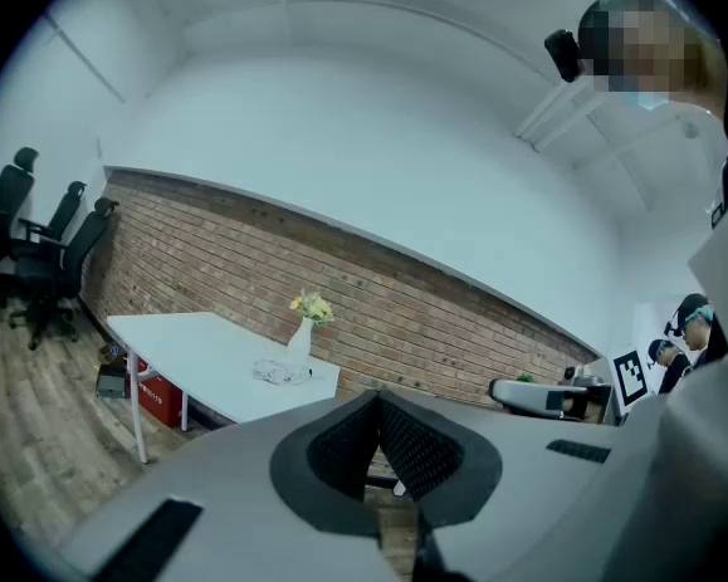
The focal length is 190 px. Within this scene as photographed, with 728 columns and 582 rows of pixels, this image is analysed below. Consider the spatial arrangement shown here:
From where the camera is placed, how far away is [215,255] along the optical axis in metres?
0.93

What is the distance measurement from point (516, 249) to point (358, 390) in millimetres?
1197

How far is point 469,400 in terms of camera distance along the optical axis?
0.96 m

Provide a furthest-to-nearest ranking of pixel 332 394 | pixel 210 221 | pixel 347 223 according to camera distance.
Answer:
1. pixel 210 221
2. pixel 347 223
3. pixel 332 394

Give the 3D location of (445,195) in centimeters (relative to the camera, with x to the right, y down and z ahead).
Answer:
(42.5, -51.0, 89.7)

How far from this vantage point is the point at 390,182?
88.0 cm

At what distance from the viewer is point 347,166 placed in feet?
2.86

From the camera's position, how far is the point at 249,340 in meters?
0.80

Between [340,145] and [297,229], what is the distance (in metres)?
0.51

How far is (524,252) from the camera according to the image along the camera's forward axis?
913mm

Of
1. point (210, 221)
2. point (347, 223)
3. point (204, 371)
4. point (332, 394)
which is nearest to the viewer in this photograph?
point (204, 371)

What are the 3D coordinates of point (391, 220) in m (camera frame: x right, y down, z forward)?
(0.129, -0.336, 0.868)

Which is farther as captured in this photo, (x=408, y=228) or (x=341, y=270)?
(x=341, y=270)

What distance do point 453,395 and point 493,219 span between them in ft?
3.45

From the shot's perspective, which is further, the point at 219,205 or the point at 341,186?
the point at 219,205

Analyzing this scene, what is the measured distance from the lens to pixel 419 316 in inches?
38.72

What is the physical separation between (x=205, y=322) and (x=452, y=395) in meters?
1.36

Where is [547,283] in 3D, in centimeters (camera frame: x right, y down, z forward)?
(116.9, -6.1, 91.6)

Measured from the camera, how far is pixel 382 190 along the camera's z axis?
2.869ft

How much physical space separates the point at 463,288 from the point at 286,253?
100.1 centimetres

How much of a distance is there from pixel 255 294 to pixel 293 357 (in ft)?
1.32

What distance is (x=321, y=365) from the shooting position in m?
0.87
